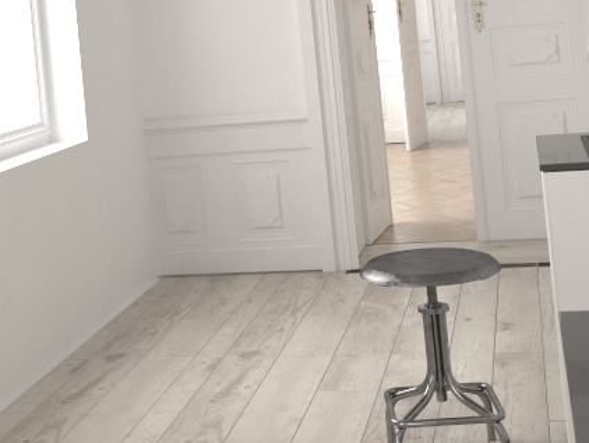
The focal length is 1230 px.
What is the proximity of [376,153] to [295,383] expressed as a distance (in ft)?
9.12

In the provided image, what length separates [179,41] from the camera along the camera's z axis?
6.33 meters

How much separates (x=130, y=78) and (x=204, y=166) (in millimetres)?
602

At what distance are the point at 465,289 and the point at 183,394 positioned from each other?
1.72 metres

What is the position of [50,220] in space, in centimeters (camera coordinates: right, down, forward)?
(-100, 0, 511)

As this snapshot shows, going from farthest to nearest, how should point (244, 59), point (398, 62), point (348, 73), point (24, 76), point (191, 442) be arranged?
point (398, 62)
point (348, 73)
point (244, 59)
point (24, 76)
point (191, 442)

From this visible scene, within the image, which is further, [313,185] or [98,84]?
[313,185]

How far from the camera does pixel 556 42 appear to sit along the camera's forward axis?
6.56 m

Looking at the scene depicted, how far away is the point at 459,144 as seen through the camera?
36.1 ft

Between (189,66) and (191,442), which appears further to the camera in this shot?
(189,66)

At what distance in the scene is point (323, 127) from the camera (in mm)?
6254

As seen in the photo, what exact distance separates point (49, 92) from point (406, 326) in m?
1.88

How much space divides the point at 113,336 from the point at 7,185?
1.03 m

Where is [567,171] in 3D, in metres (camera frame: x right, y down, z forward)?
(0.69, -0.13, 3.22)

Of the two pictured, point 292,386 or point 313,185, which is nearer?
point 292,386

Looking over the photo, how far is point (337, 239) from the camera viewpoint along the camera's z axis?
6355mm

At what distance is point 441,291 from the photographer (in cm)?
580

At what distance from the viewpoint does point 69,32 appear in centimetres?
550

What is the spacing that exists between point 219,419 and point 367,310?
1.42 m

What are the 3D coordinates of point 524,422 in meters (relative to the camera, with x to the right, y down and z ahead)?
(0.70, 0.60, 4.06)

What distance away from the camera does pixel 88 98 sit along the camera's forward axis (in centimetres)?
560

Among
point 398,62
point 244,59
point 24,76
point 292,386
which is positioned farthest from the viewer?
point 398,62

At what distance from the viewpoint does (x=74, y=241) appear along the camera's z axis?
5.37 m
